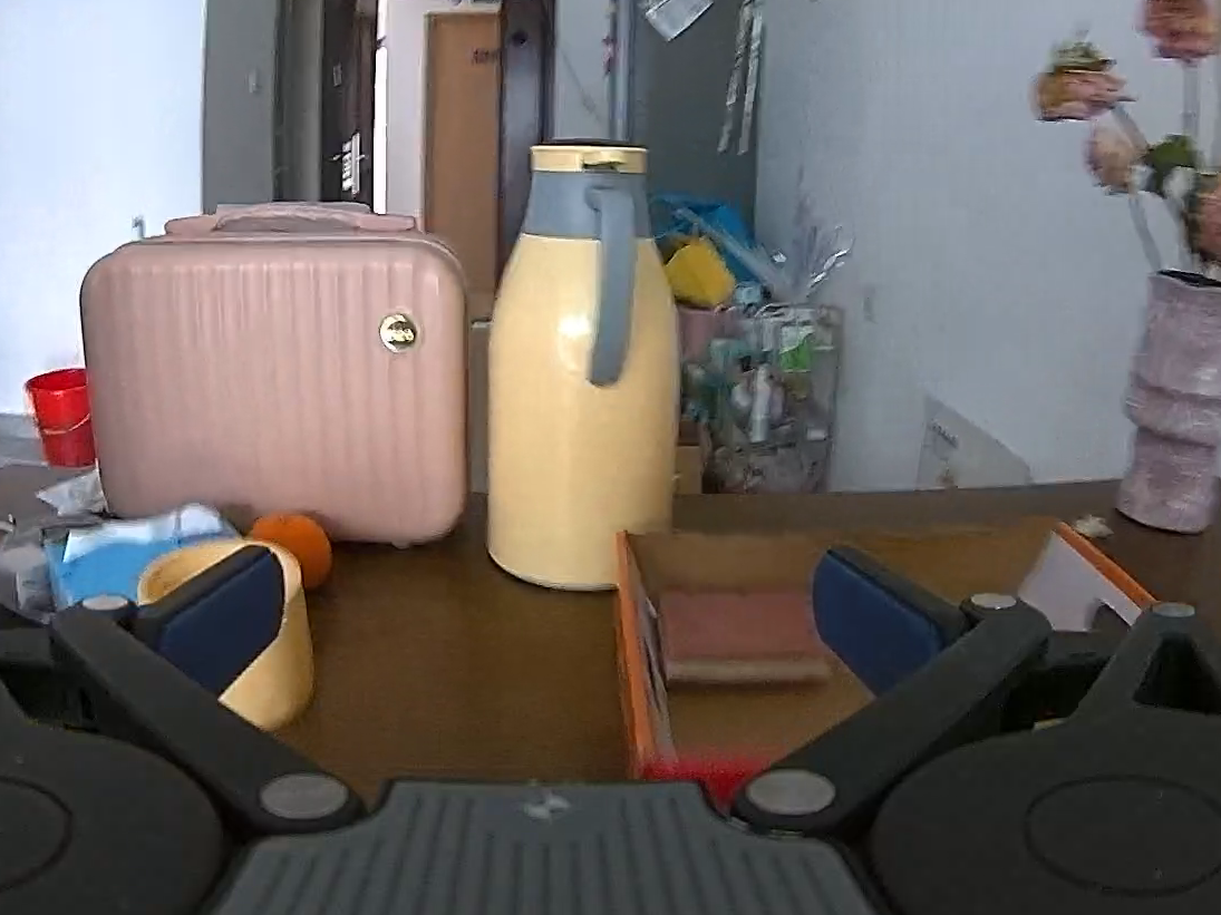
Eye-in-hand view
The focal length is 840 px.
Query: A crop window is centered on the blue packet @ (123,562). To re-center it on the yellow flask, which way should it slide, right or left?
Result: right
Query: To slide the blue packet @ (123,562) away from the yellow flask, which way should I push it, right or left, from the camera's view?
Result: left
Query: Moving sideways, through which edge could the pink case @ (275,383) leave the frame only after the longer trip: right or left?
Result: right
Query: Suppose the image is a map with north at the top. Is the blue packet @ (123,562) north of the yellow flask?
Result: no
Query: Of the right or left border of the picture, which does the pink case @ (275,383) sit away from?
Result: right
